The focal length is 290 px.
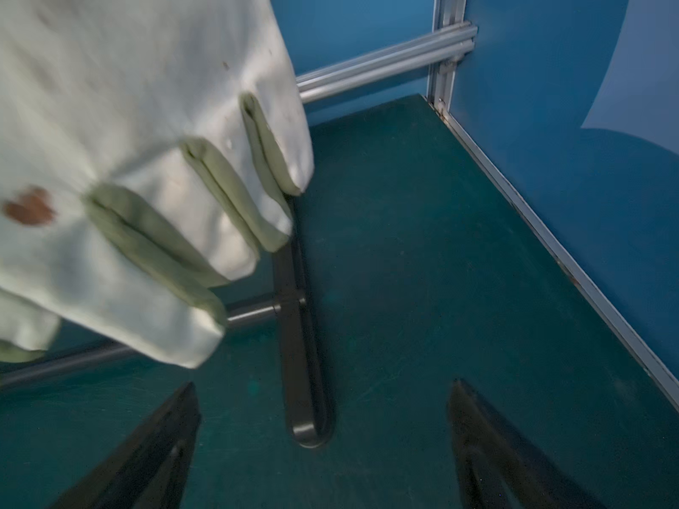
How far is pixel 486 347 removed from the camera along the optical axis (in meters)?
0.287

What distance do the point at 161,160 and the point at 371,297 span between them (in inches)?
9.78

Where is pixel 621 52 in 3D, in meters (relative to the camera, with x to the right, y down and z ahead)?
(0.227, -0.152, 0.244)

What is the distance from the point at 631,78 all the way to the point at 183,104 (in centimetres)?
33.6

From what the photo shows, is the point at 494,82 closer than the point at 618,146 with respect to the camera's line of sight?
No

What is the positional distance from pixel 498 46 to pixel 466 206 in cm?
19.3

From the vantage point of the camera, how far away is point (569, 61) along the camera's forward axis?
11.29 inches

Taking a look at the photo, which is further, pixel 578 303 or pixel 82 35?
pixel 578 303

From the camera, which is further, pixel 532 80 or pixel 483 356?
pixel 532 80

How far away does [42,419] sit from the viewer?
0.300 m

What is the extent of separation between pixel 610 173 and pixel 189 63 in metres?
0.356

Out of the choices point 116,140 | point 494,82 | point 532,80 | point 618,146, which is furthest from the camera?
point 494,82

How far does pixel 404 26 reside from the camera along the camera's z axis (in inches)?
17.43

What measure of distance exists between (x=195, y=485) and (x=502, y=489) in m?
0.279

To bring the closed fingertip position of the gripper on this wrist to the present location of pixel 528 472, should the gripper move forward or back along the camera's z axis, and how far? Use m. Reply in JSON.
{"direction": "back", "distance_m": 0.024}

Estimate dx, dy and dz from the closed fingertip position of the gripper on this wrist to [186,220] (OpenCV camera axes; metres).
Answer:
(-0.070, -0.063, 0.042)

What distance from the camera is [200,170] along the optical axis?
140mm

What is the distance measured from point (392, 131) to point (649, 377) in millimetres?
401

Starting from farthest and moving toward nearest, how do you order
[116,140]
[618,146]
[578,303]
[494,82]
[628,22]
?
1. [494,82]
2. [578,303]
3. [618,146]
4. [628,22]
5. [116,140]

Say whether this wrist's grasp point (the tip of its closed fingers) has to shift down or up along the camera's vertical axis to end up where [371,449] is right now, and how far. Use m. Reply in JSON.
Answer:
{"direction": "down", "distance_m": 0.108}

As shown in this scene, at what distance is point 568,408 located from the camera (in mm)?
261

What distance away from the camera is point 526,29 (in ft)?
1.057

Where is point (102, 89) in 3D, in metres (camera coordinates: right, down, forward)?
(-0.093, -0.060, 0.101)

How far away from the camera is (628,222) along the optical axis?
280 mm

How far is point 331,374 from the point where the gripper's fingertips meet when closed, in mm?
202

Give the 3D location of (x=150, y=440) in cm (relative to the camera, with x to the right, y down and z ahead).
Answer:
(-5.2, 4.7, 7.6)

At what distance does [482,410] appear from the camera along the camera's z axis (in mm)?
89
